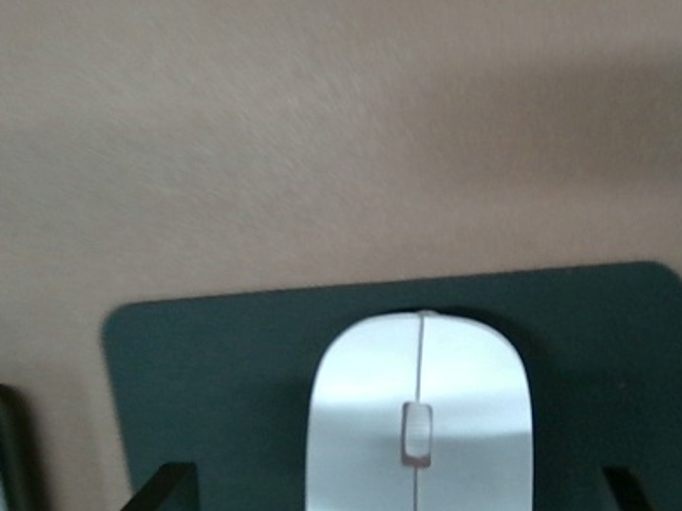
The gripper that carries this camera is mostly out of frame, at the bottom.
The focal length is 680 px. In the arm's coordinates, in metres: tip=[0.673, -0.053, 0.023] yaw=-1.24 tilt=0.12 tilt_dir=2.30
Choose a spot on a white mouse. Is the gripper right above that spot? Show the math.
White mouse: at (421, 485)
Where the gripper would land: (398, 499)
Gap right in the picture ≈ 0.005 m
Gap up in the picture ≈ 0.003 m
Picture right, in the arm's axes = (cos(yaw), sin(yaw)) = (cos(-1.24), sin(-1.24)) = (0.325, -0.946)
Picture up, in the arm's axes = (-sin(yaw), cos(yaw)) = (0.946, 0.325)
Move = gap right × picture right + gap up × picture up = 0.005 × (0.325, -0.946) + 0.003 × (0.946, 0.325) = (0.004, -0.004) m
Goal = tip + move = (0.673, -0.053) + (0.004, -0.004) = (0.677, -0.057) m
Distance to move = √(0.004² + (-0.004)²) = 0.006 m
Lined up (within 0.02 m)? 0.006 < 0.02, so yes
